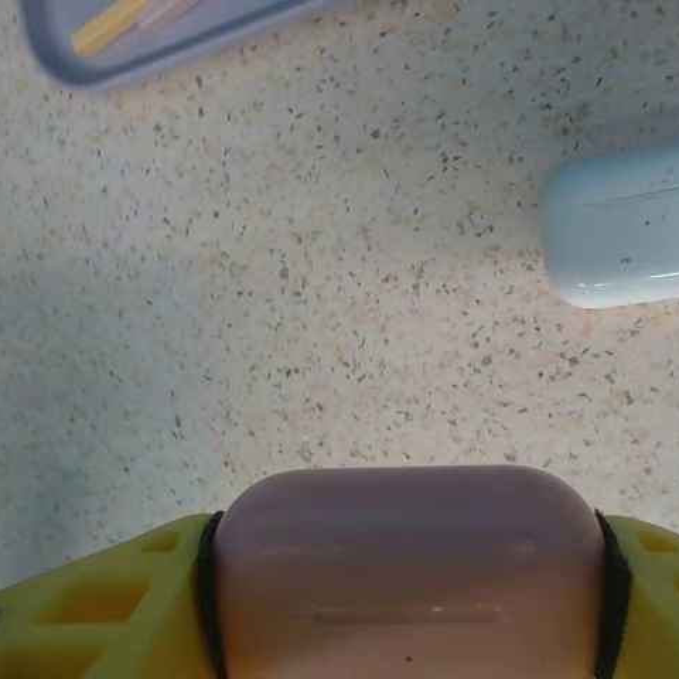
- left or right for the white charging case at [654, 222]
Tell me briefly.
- To line up with the white charging case at [654, 222], the gripper must shift right.
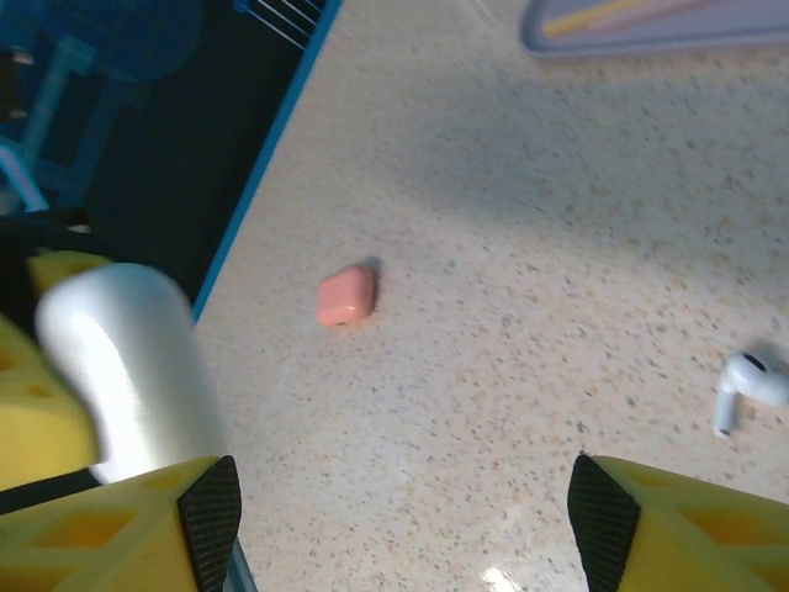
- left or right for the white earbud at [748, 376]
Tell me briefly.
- To line up with the white earbud at [748, 376], the gripper must shift right.
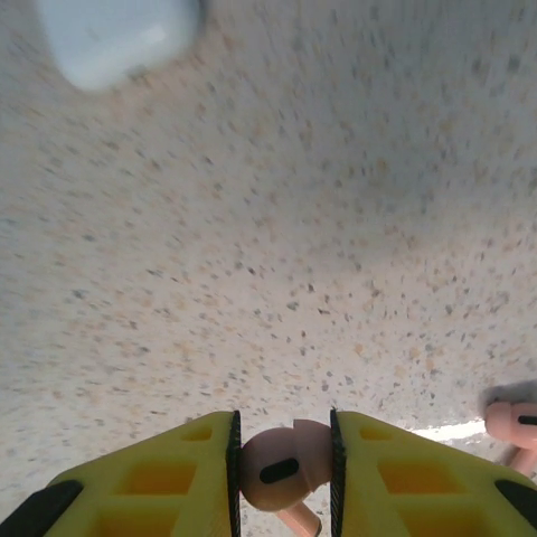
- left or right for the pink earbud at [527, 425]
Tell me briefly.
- To line up with the pink earbud at [527, 425], the gripper must shift right.
